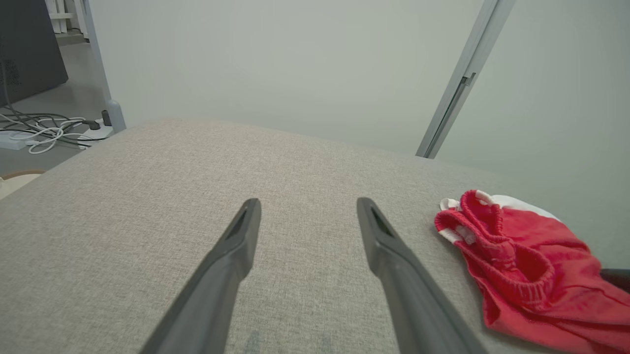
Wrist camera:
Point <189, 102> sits 69.1 centimetres from the camera.
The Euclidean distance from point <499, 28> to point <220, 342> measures 76.9 centimetres.
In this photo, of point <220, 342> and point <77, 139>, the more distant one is point <77, 139>.
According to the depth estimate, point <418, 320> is 5.7 centimetres from the camera.
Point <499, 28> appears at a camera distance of 54.5 centimetres.
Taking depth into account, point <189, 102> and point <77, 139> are 71.2 centimetres apart.
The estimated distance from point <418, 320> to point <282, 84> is 65.8 centimetres.
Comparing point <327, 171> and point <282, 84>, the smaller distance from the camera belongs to point <327, 171>.
